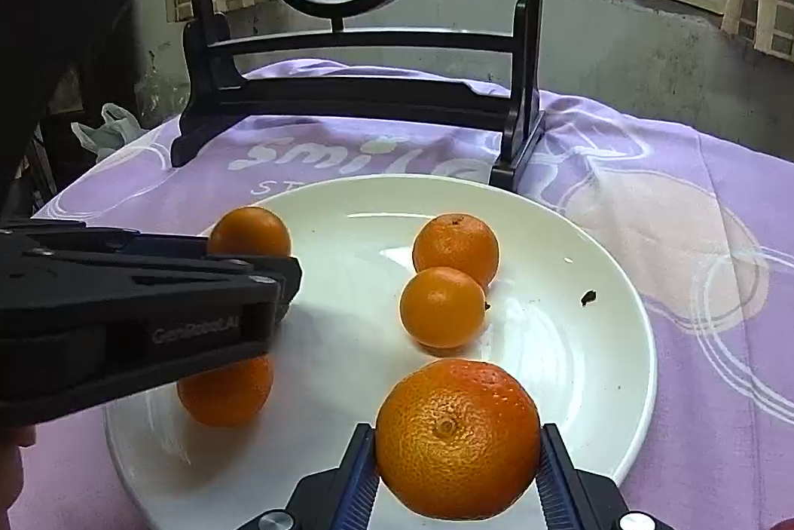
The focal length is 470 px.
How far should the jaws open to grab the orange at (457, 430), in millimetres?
~40 mm.
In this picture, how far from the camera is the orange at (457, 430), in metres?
~0.104 m.
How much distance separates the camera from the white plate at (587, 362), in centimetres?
~21.2 cm.
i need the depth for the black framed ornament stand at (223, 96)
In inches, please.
~16.5 in.
